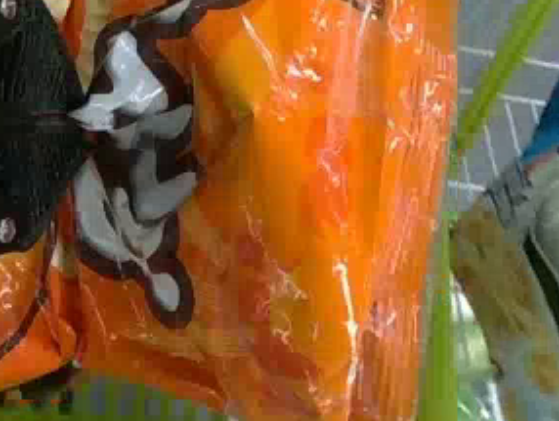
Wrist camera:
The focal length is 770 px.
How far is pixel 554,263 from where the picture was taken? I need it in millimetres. 421 mm
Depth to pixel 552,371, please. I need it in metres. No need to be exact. 0.42 m
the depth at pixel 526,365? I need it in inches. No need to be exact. 17 in
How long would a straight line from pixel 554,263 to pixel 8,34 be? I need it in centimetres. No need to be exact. 35 cm
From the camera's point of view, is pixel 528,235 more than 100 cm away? no
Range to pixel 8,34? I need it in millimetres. 150 mm
